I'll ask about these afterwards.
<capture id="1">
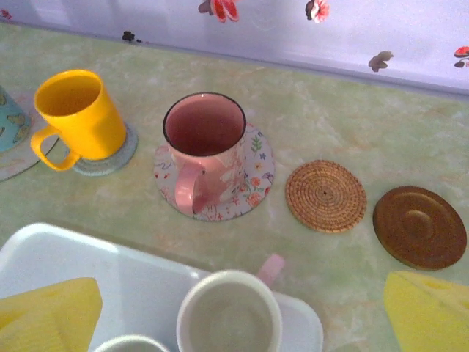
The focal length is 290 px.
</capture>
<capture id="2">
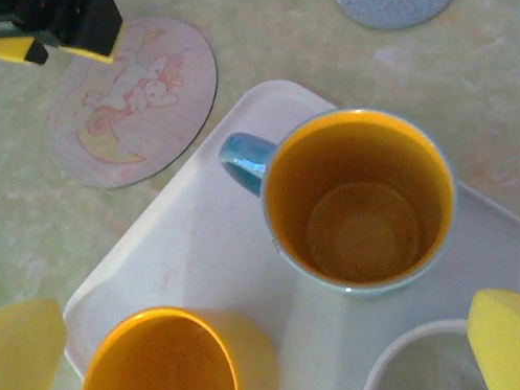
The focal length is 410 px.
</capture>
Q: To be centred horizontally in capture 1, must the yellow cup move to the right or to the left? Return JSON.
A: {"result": "right"}
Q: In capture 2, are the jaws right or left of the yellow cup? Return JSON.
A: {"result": "right"}
